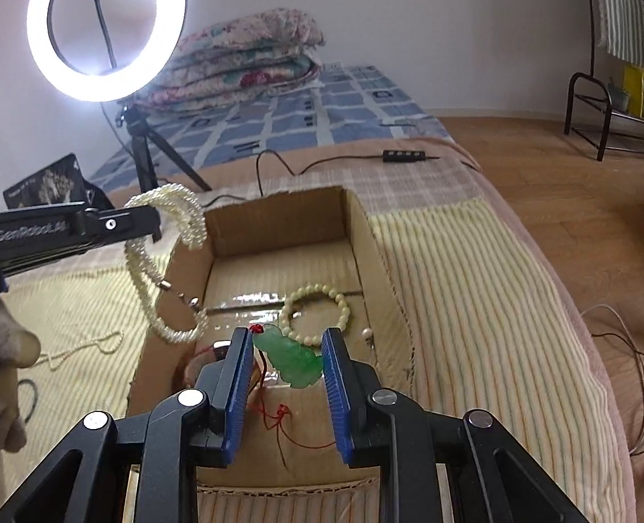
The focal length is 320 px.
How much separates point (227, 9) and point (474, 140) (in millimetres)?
1289

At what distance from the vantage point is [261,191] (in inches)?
17.93

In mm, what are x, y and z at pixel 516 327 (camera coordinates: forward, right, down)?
(231, 165, 55)

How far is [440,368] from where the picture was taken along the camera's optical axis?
0.221 m

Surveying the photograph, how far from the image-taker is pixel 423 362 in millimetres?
227

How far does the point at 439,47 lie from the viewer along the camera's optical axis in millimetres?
1248

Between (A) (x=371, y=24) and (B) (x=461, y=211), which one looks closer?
(B) (x=461, y=211)

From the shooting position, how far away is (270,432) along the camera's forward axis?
0.646 ft

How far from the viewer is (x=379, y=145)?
0.528 meters

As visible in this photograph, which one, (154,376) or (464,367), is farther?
(464,367)

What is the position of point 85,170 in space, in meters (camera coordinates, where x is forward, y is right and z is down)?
(0.798, -0.758, -0.297)

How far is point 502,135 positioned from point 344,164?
1264mm

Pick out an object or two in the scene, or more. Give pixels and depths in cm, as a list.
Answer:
- single loose pearl (365, 334): 24.8 cm
- green jade pendant (291, 357): 11.5 cm

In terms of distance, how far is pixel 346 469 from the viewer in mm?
173

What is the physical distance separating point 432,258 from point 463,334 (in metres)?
0.090

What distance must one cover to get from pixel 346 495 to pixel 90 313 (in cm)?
34.1

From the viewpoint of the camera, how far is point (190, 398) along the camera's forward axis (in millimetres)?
71

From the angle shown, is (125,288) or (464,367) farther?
(125,288)
